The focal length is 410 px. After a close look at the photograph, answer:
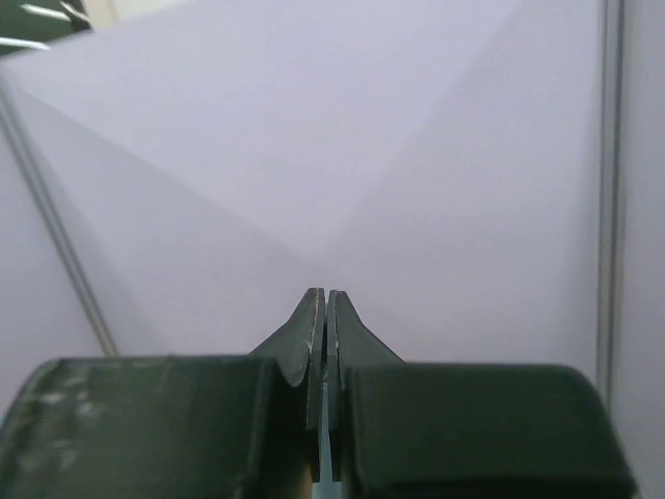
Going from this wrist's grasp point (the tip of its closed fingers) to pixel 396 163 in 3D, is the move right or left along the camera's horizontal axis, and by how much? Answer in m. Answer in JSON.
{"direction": "right", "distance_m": 0.121}

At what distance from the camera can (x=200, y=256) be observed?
0.955 m

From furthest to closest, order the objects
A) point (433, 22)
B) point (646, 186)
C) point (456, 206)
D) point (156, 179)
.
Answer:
point (156, 179)
point (456, 206)
point (433, 22)
point (646, 186)

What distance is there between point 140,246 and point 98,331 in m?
0.297

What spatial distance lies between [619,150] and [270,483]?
2.610 feet

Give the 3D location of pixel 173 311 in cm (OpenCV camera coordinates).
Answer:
(-41.1, 15.9, 103.4)

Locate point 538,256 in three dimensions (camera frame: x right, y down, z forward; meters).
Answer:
(0.390, 0.014, 0.770)

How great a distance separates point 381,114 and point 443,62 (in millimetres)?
133

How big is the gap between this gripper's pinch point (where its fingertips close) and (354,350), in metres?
0.062

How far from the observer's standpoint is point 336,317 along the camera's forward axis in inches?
4.42

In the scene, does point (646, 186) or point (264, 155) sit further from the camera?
point (264, 155)

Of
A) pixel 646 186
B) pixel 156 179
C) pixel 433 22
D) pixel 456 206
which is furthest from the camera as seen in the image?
pixel 156 179

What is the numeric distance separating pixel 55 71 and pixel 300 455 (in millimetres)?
1071

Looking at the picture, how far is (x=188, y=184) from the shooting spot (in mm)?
893

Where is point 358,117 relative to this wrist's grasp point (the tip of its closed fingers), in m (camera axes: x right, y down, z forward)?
(0.049, -0.261, 0.605)

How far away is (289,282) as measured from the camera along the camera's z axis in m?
0.922

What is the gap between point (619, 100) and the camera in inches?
25.03

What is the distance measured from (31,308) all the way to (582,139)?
47.04 inches

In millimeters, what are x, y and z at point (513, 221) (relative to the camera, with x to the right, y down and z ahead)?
(336, -51, 757)

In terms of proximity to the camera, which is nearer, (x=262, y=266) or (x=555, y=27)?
(x=555, y=27)

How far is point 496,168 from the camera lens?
731mm

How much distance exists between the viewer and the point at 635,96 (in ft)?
1.973

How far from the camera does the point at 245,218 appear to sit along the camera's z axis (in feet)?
2.920

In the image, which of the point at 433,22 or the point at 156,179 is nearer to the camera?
the point at 433,22

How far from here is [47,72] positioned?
2.835ft

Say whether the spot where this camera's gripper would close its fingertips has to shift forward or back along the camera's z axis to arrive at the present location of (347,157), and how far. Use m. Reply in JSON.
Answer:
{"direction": "forward", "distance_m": 0.638}

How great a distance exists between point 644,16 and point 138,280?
43.77 inches
